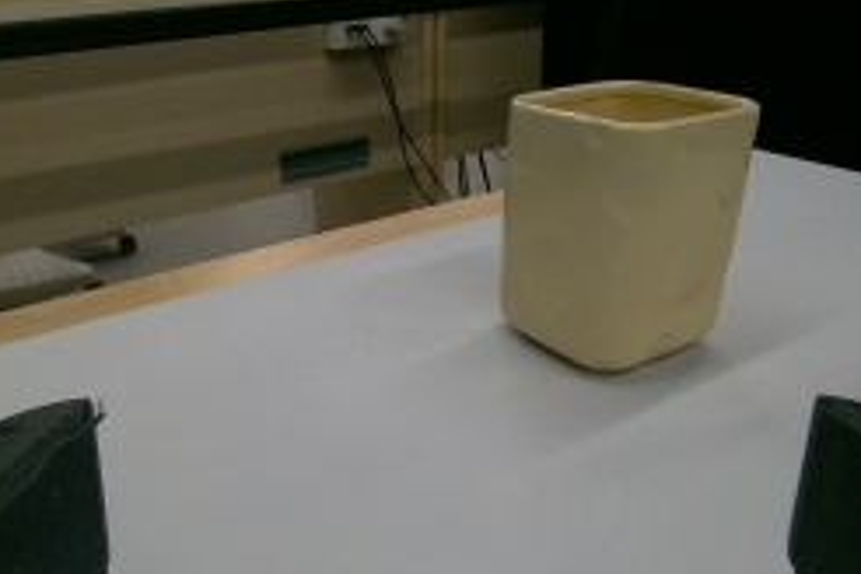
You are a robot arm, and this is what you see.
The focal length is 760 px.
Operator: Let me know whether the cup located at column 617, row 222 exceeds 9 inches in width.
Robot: no
